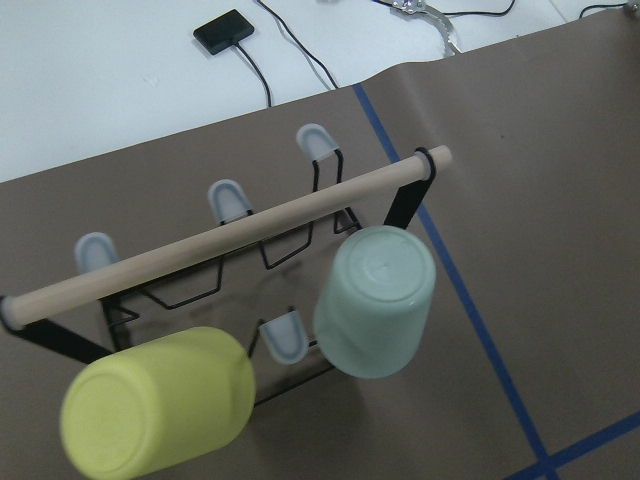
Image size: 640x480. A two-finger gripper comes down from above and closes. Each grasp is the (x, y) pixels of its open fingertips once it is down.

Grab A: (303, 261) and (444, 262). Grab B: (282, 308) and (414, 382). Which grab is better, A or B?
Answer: A

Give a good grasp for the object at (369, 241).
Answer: [[310, 266], [435, 342]]

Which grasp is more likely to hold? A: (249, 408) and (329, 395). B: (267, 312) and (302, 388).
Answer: B

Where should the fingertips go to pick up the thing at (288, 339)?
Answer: [[246, 352], [323, 343]]

